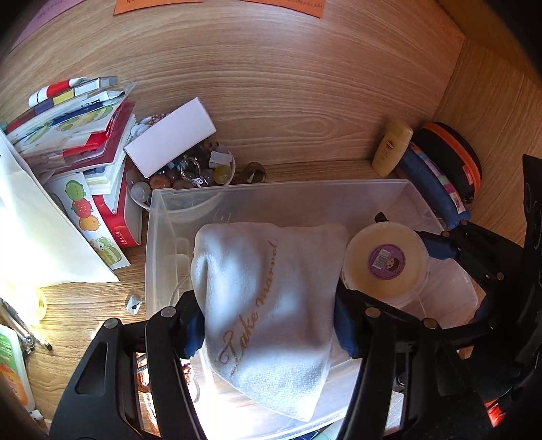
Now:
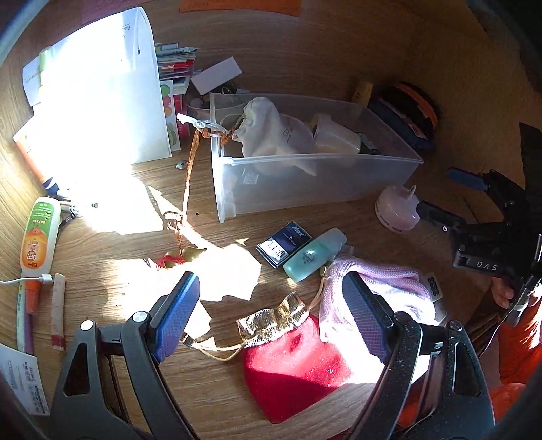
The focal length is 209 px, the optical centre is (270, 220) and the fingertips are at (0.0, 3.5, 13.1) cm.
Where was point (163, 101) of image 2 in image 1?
[79, 209]
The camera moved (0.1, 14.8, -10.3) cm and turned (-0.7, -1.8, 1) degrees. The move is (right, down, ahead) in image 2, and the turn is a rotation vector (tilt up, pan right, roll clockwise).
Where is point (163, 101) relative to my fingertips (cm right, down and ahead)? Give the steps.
Match in image 1: (79, 209)
Lens distortion: too large to triangulate
Depth ≈ 21.4 cm
Right of the camera ≈ -14.1 cm
Down from the camera ≈ -15.6 cm
From the fingertips = (right, down, depth) − fingertips = (-14.1, -15.6, 21.4) − (0.0, 3.5, 13.1) = (-14.1, -19.1, 8.3) cm
If I closed now, would that point be between the fingertips? no
